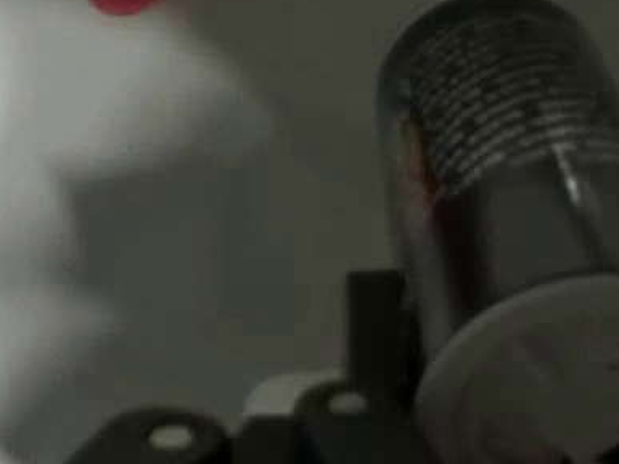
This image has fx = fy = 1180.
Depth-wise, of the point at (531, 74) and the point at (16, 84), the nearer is the point at (531, 74).
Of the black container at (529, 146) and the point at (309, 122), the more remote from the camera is the point at (309, 122).
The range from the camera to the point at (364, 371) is 14 cm.
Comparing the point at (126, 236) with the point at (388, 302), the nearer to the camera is the point at (388, 302).
